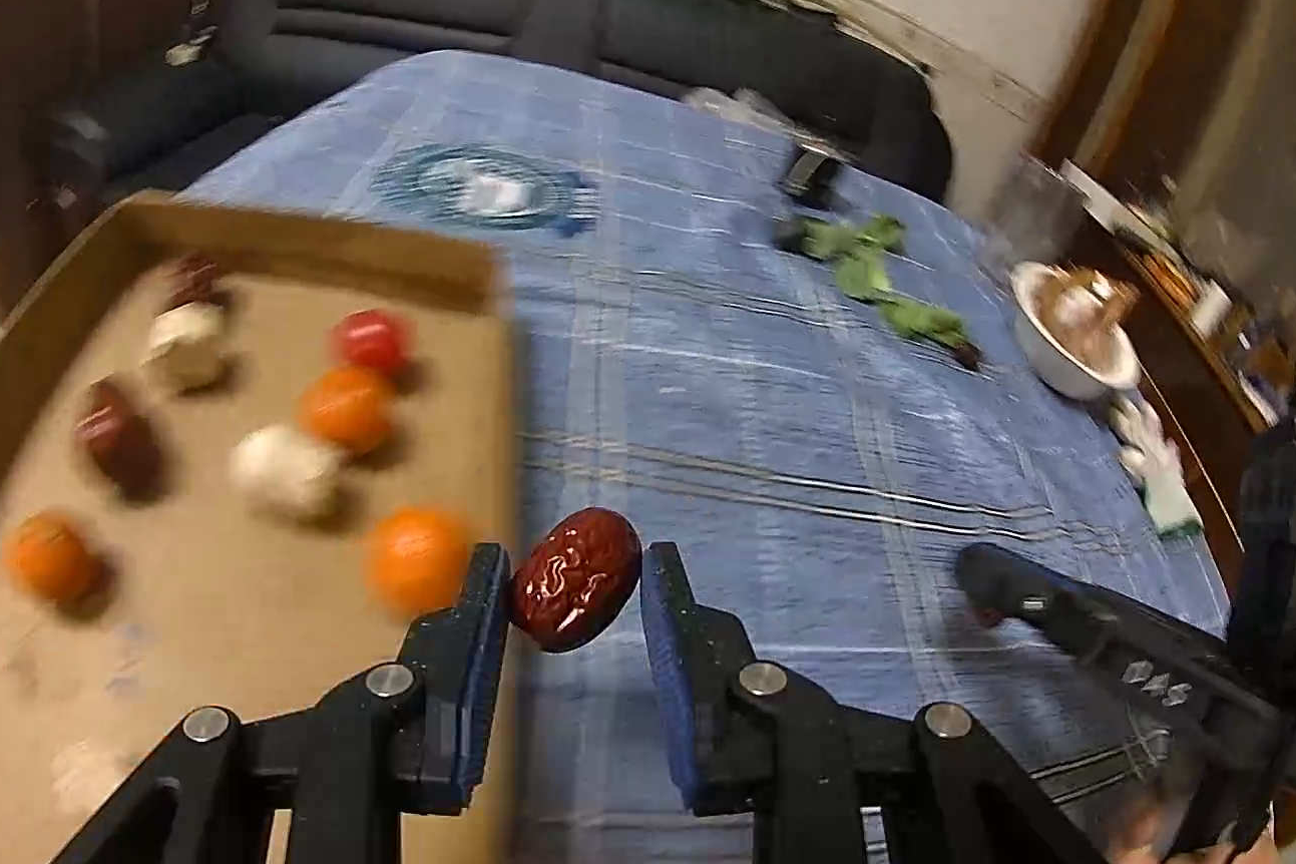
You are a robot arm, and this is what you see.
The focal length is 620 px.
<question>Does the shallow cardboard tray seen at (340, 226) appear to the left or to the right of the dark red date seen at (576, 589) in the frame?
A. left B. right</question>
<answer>A</answer>
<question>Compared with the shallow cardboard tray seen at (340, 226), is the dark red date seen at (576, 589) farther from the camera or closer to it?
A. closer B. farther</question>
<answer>A</answer>
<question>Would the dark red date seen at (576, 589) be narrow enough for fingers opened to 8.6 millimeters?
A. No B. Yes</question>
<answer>A</answer>
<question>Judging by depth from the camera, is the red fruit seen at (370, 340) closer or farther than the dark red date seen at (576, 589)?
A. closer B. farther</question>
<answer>B</answer>
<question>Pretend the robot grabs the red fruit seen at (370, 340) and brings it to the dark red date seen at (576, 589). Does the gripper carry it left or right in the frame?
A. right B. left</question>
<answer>A</answer>
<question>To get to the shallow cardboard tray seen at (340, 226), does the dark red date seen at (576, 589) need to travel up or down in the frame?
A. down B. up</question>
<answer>B</answer>
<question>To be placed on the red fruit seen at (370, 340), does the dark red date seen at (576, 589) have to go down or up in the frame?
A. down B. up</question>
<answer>B</answer>
